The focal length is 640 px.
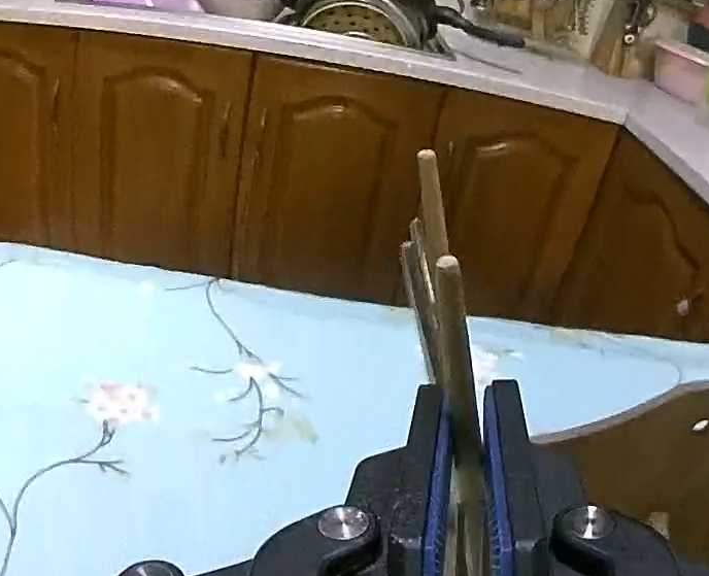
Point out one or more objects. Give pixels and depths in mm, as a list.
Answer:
- worktop (26, 390): 356 mm
- soft floral cloth (129, 348): 407 mm

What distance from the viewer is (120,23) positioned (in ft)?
3.368

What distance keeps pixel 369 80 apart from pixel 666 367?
2.591 ft

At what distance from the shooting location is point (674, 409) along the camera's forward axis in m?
0.173

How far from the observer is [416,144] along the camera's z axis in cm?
115.9

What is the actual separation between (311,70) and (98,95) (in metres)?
0.415

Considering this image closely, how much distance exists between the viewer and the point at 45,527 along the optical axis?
11.12 inches

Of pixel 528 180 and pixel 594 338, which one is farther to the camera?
pixel 528 180

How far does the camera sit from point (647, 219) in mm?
999

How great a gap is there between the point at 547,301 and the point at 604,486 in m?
1.211

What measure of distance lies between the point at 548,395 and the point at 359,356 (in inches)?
5.42

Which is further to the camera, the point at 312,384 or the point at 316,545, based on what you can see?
the point at 312,384

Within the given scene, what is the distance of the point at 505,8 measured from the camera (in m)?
1.346

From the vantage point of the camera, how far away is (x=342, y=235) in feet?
4.132

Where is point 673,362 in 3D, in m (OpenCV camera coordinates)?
(0.267, 0.067, 0.488)

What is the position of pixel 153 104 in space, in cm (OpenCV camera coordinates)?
(-38.4, -33.1, 111.3)

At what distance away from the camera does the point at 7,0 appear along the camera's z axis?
1046 millimetres

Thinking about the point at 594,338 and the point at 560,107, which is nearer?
the point at 594,338
